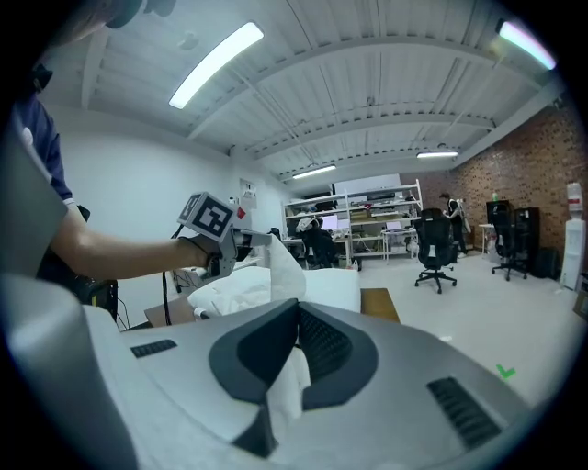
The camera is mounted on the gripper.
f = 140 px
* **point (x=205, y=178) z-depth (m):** 1.98
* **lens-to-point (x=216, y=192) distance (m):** 2.18
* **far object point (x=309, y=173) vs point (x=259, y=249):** point (x=309, y=173)
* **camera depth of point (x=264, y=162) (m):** 3.25
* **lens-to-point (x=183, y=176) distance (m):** 1.63
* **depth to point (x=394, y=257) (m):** 3.14
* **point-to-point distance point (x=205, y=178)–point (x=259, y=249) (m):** 1.72
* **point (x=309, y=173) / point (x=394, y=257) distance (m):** 3.15
